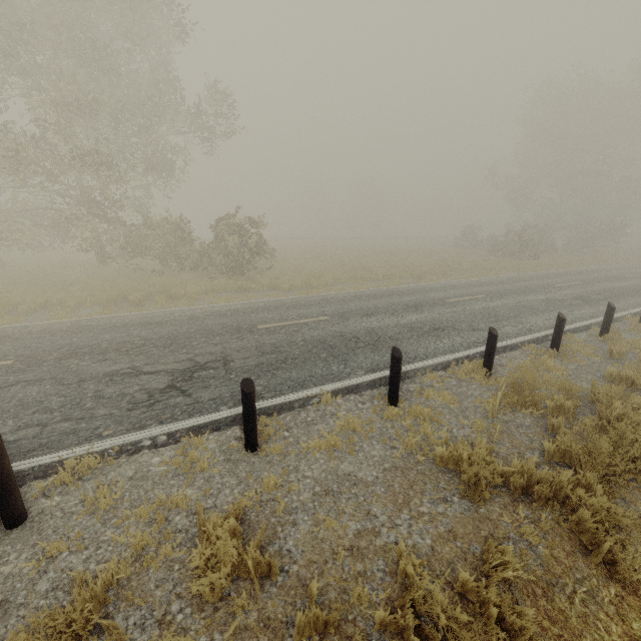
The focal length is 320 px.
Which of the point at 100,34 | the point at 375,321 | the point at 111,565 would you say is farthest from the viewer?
the point at 100,34

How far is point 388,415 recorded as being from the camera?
17.4 ft

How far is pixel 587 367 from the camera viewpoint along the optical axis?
24.1ft

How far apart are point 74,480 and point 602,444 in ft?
20.8

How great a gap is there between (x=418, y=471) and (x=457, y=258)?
23466mm

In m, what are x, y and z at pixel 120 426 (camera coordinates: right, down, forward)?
(-2.96, 1.56, 4.74)

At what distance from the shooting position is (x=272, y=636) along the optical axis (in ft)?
8.24

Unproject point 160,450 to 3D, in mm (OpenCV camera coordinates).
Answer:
(-2222, 1804, 4457)

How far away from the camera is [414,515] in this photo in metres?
3.56

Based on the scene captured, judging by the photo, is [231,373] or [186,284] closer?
[231,373]

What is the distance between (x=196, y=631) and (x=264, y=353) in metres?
5.03

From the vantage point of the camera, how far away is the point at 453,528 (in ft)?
11.2

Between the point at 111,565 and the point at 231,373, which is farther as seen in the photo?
the point at 231,373

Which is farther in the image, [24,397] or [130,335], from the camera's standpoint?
[130,335]

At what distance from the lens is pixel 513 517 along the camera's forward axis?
11.7 feet

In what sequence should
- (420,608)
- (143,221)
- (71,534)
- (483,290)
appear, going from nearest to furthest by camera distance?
(420,608), (71,534), (483,290), (143,221)

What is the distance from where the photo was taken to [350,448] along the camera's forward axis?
4.47m

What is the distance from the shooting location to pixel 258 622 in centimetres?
260

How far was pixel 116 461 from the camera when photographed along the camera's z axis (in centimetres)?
423

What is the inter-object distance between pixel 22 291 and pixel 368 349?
14.0 meters

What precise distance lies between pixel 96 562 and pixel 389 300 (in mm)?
10703
